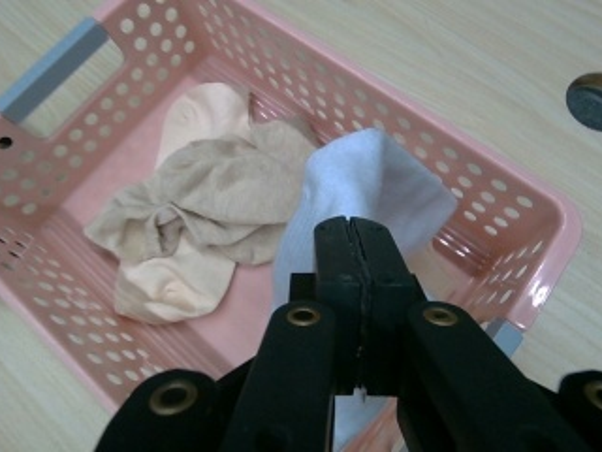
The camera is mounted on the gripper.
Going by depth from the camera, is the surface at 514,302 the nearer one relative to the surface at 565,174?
Yes.
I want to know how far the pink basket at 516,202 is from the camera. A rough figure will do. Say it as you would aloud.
Twenty-one centimetres.
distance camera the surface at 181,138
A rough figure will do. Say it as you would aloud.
Thirty-one centimetres.
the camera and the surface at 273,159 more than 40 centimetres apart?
No.
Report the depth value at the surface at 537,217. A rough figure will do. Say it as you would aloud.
Twenty-one centimetres.
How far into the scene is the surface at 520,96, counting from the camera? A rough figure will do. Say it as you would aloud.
Thirty centimetres.
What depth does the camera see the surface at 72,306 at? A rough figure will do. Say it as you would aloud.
Twenty-four centimetres.
